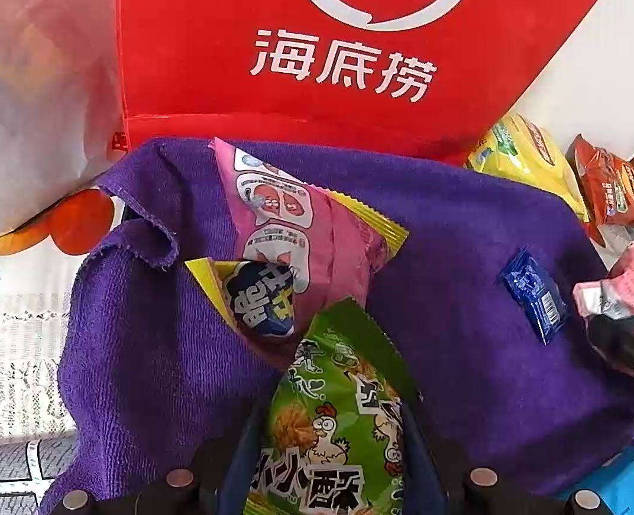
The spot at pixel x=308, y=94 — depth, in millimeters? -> 180 mm.
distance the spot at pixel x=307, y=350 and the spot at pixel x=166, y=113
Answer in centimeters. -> 14.7 cm.
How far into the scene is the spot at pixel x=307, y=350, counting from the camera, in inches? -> 4.1 in.
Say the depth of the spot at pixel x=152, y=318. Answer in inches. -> 5.5 in.
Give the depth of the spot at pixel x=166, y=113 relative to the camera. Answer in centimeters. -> 17.2 cm.
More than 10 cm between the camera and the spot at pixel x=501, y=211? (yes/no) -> Yes.
